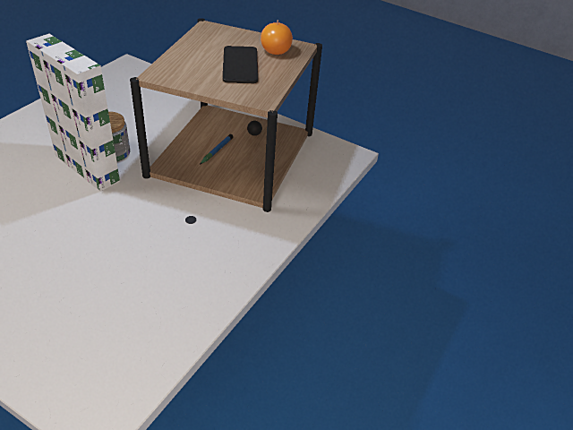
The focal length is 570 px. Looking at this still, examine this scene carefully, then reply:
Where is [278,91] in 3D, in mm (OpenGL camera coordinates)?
(-16, 261, -1211)

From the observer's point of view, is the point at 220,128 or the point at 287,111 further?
the point at 287,111

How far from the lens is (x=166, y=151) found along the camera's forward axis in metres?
1.437

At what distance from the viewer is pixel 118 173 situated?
4.416ft

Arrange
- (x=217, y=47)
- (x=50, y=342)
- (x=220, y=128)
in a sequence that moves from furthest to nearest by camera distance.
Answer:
(x=220, y=128) > (x=217, y=47) > (x=50, y=342)

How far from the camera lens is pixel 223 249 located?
1221mm

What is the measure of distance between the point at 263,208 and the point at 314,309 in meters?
0.739

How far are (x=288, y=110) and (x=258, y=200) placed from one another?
5.348 feet

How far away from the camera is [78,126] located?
1241mm

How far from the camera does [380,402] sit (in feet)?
5.615

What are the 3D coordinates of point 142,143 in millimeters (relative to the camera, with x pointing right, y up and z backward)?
(-330, 163, -1309)

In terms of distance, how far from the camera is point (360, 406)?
169.8 cm

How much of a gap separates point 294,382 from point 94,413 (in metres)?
0.898

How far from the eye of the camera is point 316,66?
4.642ft

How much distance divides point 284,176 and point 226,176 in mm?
143

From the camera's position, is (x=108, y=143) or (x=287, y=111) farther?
(x=287, y=111)

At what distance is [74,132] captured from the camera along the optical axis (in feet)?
4.161

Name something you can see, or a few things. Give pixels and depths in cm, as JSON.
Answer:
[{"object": "marker", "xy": [217, 149], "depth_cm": 144.1}, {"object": "phone", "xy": [240, 64], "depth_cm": 126.9}, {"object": "box", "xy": [75, 109], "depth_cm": 120.9}]
